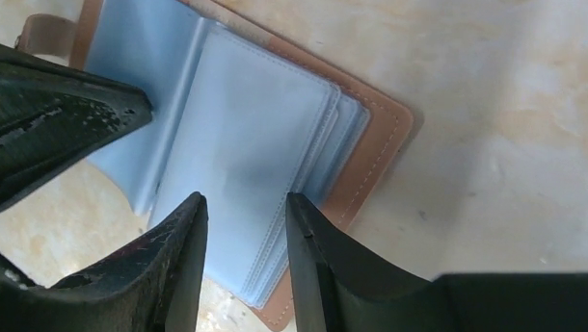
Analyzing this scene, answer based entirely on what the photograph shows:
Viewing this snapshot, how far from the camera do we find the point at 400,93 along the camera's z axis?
13.8cm

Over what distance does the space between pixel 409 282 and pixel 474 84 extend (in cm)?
7.7

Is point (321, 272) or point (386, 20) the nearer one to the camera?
point (321, 272)

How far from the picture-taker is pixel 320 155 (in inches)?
5.95

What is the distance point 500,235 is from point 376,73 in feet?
0.208

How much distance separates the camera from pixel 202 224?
132 mm

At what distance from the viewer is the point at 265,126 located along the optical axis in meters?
0.156

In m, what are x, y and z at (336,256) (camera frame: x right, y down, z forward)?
(0.009, 0.019, 0.090)

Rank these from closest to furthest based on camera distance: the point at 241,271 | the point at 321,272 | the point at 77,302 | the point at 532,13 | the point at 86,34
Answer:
1. the point at 77,302
2. the point at 321,272
3. the point at 532,13
4. the point at 241,271
5. the point at 86,34

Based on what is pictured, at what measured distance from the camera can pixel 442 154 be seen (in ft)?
0.447

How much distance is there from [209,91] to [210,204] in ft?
0.153

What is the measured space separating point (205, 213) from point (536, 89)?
10.6cm

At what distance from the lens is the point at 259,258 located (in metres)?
0.169

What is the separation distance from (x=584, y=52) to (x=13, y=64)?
182mm

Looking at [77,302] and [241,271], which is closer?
[77,302]

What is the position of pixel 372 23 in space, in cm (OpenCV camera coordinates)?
(2.5, -4.7, 13.7)

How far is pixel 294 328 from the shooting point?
0.178 metres

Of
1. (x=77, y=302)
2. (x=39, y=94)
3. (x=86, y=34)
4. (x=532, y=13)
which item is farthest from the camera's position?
(x=86, y=34)

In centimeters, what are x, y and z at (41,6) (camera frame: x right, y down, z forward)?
(-13.7, -8.7, 20.9)

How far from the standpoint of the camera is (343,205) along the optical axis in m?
0.155

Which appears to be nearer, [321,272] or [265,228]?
[321,272]

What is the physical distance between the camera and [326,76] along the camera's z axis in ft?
0.483

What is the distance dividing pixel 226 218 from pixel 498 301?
5.65 inches
